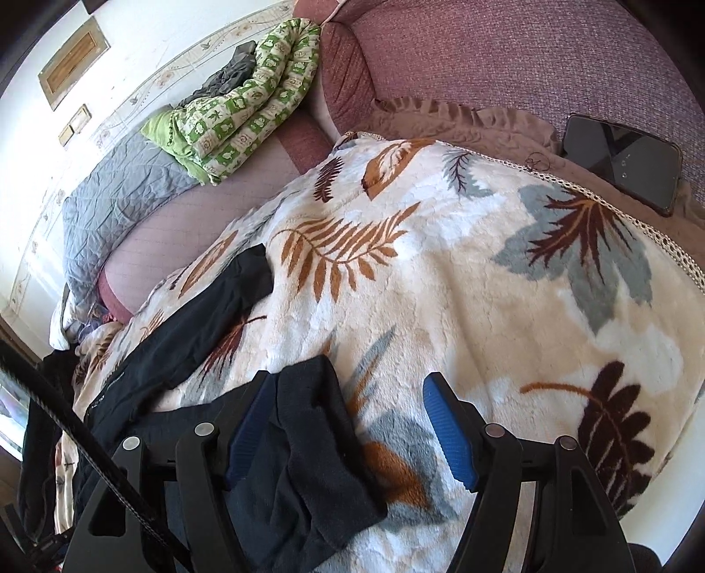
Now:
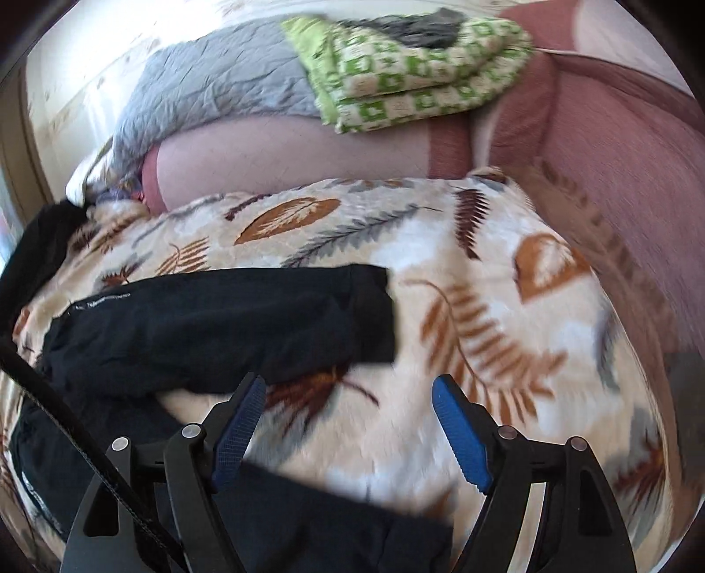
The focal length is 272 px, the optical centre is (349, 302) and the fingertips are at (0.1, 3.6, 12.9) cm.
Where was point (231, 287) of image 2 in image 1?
[176, 318]
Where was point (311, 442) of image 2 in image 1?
[234, 367]
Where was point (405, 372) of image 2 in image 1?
[277, 287]
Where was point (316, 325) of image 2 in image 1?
[218, 297]
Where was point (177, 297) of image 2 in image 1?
[150, 349]
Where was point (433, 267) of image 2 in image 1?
[286, 221]
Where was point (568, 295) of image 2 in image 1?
[411, 169]
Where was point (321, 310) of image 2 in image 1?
[222, 290]
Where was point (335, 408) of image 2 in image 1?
[245, 338]
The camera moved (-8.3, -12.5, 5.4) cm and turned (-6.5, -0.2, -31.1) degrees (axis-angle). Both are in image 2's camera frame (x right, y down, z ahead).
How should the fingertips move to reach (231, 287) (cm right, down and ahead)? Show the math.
In image 1: (176, 318)
Lens distortion: too large to triangulate
Depth by eye: about 26.5 cm
Right of the camera: about -12.3 cm
Down from the camera: about -1.6 cm
From the fingertips = (right, down, depth) - fingertips = (-12.3, -1.6, 26.5) - (0.1, 3.6, 12.9) = (-12.4, -5.2, 13.6) cm
If I closed now, would that point be between the fingertips? no
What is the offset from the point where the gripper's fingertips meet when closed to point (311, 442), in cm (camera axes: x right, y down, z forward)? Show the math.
In image 1: (234, 367)
Lens distortion: too large to triangulate
Depth by eye: about 17.0 cm
Right of the camera: about -2.6 cm
Down from the camera: about 9.7 cm
From the fingertips = (right, down, depth) - fingertips = (-2.6, 9.7, 17.0) - (0.1, 3.6, 12.9) = (-2.7, 6.1, 4.1) cm
If I closed now, would that point be between the fingertips? no
